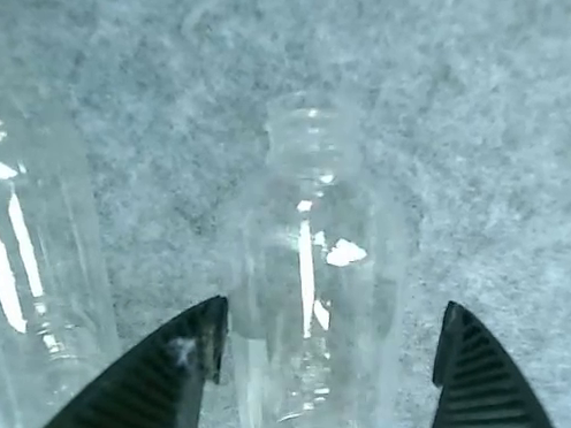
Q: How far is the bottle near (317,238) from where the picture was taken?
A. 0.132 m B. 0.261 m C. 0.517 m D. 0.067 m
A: A.
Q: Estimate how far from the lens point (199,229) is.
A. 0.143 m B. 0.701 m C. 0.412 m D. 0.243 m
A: A.
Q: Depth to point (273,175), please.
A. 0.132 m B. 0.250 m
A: A.
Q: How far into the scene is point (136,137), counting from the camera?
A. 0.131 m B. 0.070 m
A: A.
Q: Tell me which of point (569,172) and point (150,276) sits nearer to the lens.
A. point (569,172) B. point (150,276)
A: A.
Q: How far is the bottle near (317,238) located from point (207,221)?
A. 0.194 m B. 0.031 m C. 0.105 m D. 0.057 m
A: B.
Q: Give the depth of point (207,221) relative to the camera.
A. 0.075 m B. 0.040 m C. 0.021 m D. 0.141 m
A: D.
